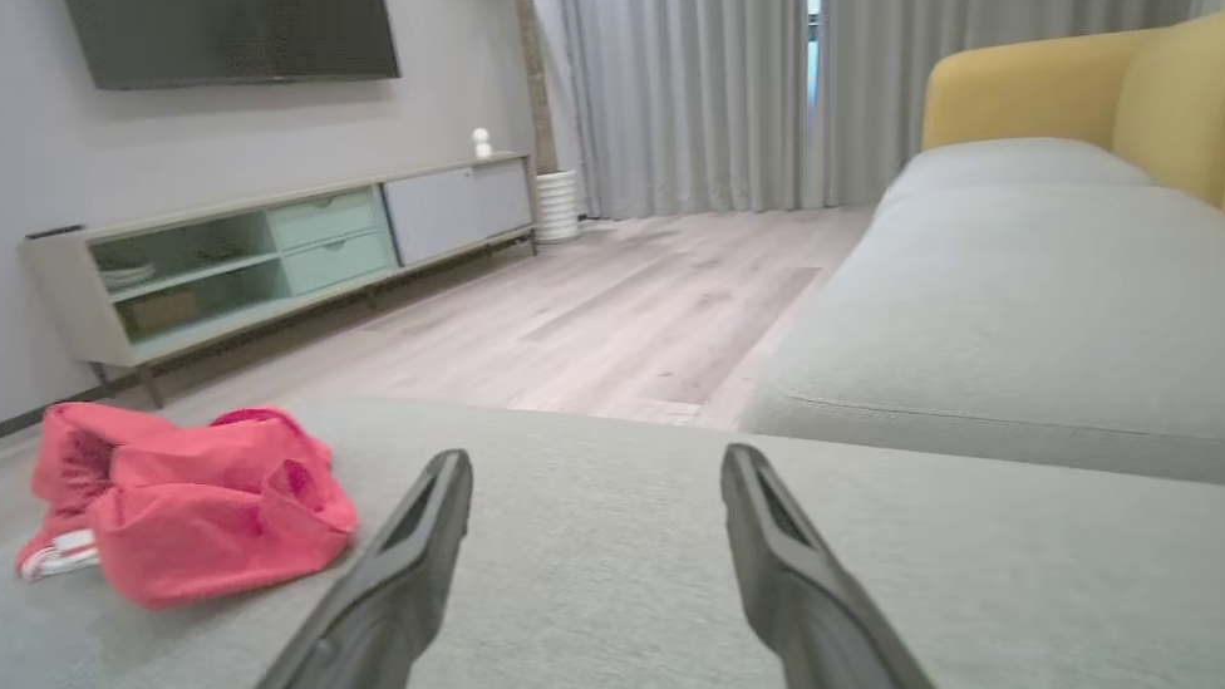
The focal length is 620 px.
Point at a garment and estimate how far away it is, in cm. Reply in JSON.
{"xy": [186, 506], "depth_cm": 30.4}
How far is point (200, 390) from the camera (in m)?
1.880
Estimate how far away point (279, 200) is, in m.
1.915
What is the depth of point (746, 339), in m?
1.626
